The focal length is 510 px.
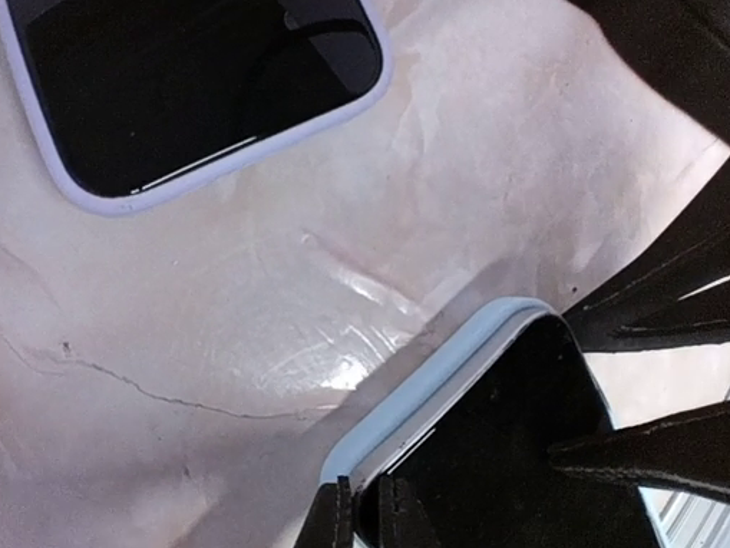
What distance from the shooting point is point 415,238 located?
114 millimetres

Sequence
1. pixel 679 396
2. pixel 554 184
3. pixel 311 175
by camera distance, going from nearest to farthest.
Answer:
pixel 311 175
pixel 554 184
pixel 679 396

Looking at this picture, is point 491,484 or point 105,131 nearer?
point 105,131

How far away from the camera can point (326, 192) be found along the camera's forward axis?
104 mm

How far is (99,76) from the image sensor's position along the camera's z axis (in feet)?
0.250

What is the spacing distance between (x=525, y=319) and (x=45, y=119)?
0.360 ft

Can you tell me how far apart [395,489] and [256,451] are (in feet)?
0.099

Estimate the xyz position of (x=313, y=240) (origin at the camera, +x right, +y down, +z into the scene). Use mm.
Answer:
(-11, -7, 104)

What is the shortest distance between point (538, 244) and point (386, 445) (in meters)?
0.066

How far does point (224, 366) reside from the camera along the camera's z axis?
9.7 cm

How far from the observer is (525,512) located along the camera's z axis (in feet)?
0.369

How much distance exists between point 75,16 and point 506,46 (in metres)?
0.106

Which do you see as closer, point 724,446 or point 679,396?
point 724,446

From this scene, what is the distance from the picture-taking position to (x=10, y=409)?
7.9 centimetres

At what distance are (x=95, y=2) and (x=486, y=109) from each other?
0.308 ft

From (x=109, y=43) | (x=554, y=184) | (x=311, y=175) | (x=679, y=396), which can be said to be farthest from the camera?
(x=679, y=396)

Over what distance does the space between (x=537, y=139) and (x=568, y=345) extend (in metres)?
0.055

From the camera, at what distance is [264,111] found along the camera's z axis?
0.292 ft

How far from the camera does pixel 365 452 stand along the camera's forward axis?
10.3cm

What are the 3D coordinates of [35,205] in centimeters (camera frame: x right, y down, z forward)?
(-6.2, -1.2, 8.0)

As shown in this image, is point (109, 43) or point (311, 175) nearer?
point (109, 43)

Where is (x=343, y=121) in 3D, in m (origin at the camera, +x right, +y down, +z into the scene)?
(-0.004, -0.031, 0.099)

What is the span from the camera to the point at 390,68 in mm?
105
